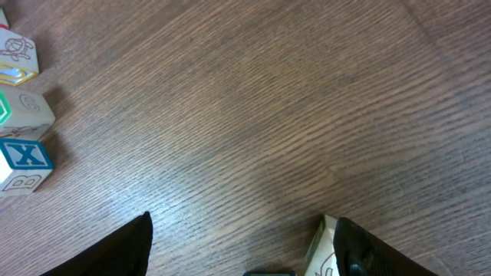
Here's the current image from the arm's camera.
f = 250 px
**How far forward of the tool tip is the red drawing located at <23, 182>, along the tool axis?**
approximately 76 mm

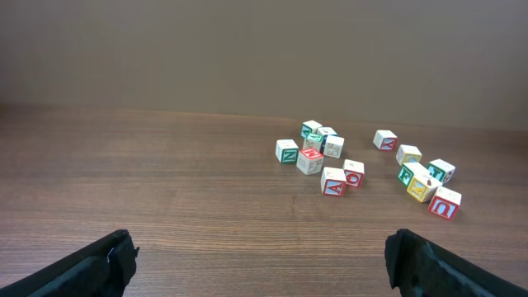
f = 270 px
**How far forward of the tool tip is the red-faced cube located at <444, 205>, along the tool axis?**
approximately 222 mm

